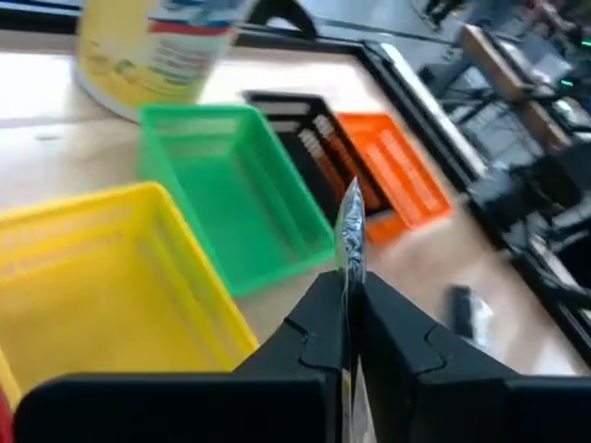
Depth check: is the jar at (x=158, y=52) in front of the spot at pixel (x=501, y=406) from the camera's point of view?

no

